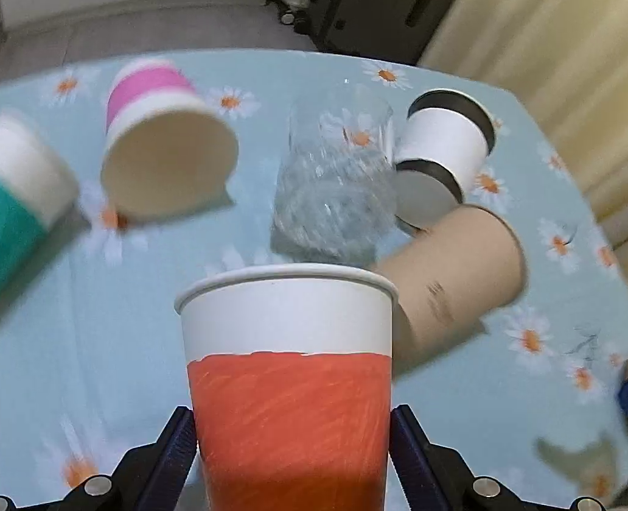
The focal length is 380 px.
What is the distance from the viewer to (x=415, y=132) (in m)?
0.24

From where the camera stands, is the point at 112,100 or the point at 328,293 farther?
the point at 112,100

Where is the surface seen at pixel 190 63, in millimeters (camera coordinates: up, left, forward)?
(176, 105, 294)

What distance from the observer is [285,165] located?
0.20 m

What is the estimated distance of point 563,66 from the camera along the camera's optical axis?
2.481ft

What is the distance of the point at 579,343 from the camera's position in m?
0.27

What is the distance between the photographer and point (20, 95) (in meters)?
0.23

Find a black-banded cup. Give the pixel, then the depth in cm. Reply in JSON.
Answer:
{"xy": [445, 148], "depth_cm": 23.1}

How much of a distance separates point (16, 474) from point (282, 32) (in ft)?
4.55

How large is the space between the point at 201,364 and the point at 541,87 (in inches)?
44.66

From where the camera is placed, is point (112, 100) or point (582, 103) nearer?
point (112, 100)

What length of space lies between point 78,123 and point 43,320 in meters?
0.15

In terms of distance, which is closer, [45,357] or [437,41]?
[45,357]

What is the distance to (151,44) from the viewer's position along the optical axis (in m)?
0.98

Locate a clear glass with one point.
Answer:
(335, 192)

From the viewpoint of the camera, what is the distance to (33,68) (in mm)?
828

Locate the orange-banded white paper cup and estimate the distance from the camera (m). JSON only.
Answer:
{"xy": [289, 436], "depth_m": 0.085}

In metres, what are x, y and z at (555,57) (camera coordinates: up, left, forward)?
(0.572, -0.653, 0.766)

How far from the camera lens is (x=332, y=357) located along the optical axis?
0.09 m

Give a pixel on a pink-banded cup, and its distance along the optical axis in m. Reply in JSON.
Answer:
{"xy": [166, 155], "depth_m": 0.176}

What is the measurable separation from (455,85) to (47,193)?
441mm
